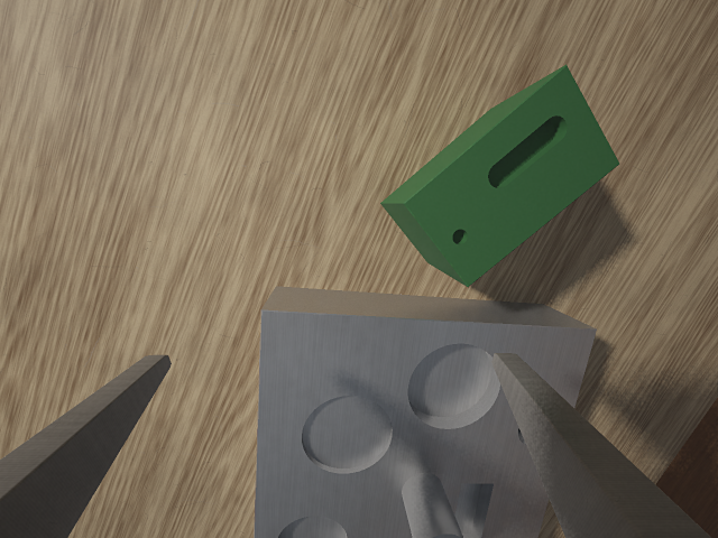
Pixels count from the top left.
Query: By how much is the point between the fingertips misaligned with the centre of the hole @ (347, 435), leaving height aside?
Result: Around 2.9 in.
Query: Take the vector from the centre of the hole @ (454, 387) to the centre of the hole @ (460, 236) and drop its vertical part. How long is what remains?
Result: Around 3.3 in.
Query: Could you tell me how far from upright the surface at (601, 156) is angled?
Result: Around 90 deg.
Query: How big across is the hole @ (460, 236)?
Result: Around 0.3 in.
